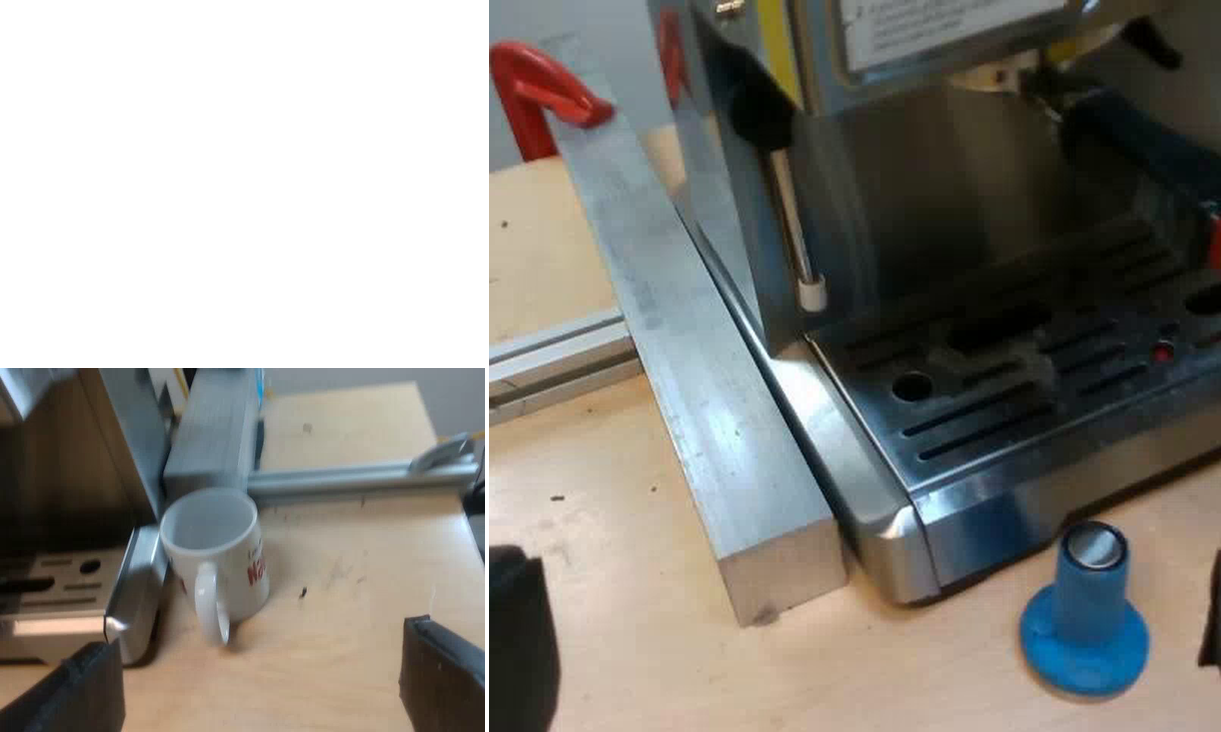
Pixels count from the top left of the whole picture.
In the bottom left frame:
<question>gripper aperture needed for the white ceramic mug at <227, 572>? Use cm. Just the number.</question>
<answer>7.0</answer>
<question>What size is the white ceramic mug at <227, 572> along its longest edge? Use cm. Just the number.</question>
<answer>12.0</answer>
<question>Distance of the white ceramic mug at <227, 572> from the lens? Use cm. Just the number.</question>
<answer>36.5</answer>
